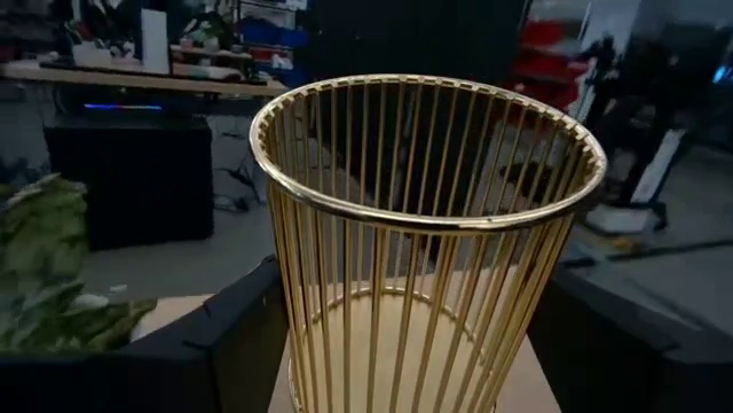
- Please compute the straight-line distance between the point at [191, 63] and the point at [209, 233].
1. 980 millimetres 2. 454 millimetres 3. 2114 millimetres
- 1. 980 millimetres
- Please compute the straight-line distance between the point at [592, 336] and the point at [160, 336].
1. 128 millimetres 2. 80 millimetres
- 2. 80 millimetres
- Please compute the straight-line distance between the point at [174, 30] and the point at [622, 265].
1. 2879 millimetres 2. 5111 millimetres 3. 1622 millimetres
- 1. 2879 millimetres
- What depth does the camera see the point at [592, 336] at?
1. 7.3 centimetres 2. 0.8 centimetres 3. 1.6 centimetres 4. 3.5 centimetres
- 1. 7.3 centimetres
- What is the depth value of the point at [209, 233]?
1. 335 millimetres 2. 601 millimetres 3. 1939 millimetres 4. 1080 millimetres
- 3. 1939 millimetres
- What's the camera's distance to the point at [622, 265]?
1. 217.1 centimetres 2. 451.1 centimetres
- 1. 217.1 centimetres
